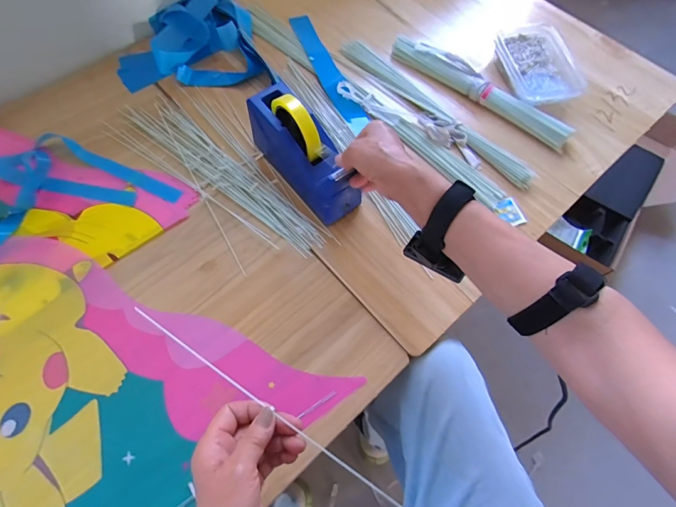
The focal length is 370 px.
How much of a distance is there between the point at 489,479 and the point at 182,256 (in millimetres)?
482

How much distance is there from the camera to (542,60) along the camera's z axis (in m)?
0.68

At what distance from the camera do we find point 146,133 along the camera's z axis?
0.61 meters

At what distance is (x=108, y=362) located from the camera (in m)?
0.47

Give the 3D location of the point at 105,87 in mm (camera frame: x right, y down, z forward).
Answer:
(-420, -300, 664)

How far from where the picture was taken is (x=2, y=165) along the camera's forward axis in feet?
1.83

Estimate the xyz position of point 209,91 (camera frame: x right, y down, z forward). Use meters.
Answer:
(-0.232, -0.292, 0.662)

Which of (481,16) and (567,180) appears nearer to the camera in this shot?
(567,180)

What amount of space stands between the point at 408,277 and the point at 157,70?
1.920 feet

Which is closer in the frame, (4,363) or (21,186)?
(4,363)

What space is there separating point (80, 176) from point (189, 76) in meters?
0.26

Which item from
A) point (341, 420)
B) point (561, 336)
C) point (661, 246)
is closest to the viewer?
point (561, 336)

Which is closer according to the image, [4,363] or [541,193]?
[4,363]

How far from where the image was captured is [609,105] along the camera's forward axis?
67.5cm

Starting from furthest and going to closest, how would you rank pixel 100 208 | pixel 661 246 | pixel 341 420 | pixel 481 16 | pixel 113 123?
pixel 661 246, pixel 481 16, pixel 113 123, pixel 100 208, pixel 341 420

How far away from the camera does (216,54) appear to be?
2.316ft

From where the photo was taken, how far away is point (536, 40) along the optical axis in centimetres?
69.0

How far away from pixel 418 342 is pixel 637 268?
985mm

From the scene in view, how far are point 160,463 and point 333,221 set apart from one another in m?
0.38

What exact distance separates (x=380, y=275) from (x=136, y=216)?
37.7cm

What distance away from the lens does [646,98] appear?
0.67 m

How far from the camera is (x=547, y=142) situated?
2.056ft

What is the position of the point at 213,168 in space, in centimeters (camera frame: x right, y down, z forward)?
(-20.0, -13.6, 58.7)
